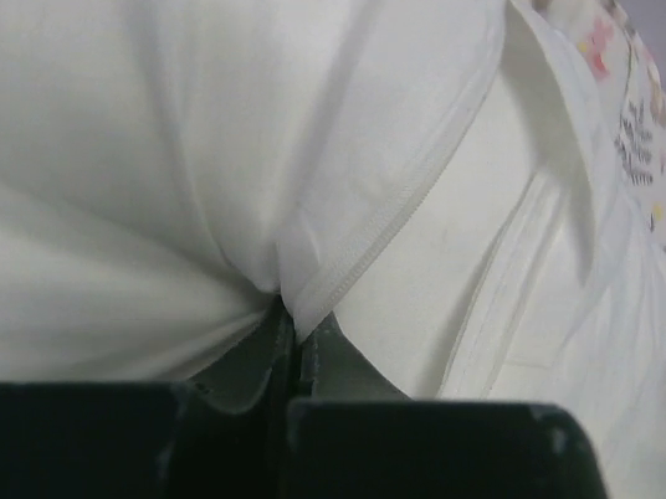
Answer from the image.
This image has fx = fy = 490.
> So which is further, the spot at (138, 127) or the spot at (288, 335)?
spot at (138, 127)
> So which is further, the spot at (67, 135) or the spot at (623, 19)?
spot at (623, 19)
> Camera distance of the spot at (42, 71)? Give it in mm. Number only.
144
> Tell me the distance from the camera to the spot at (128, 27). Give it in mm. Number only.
150
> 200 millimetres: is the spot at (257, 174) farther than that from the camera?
Nope.
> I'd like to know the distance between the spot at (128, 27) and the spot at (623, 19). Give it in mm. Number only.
585
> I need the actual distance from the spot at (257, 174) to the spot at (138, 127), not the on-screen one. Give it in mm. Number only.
40
